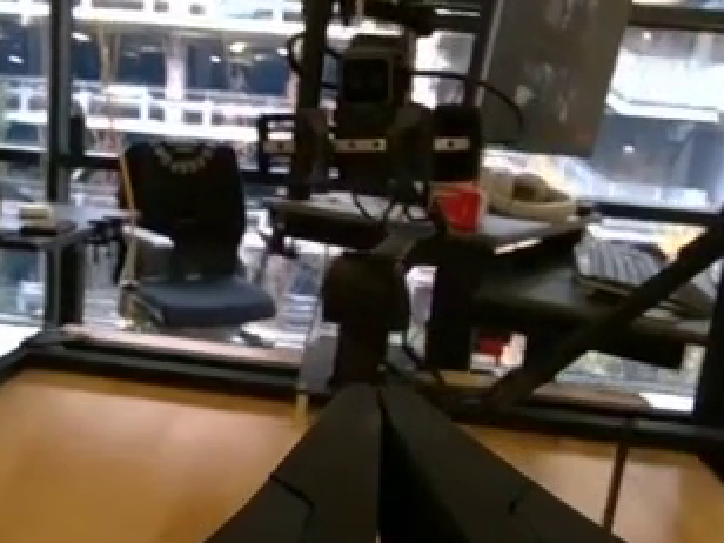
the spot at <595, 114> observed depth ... 1.48 metres
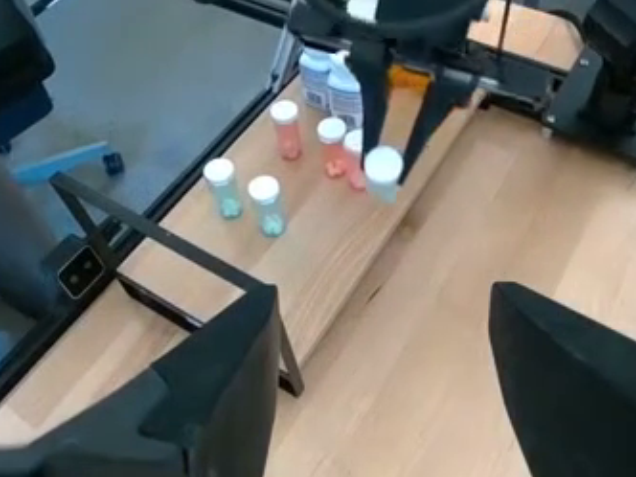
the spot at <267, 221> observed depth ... 0.56 metres
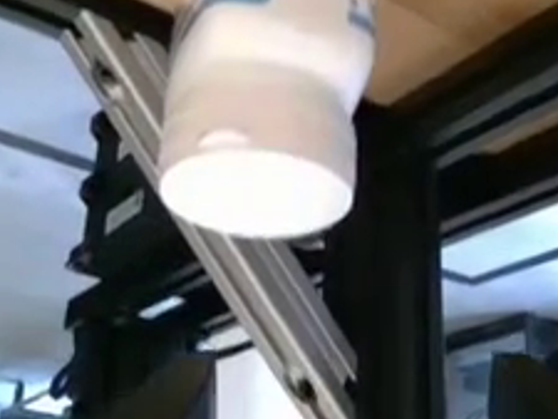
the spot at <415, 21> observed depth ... 0.24 metres
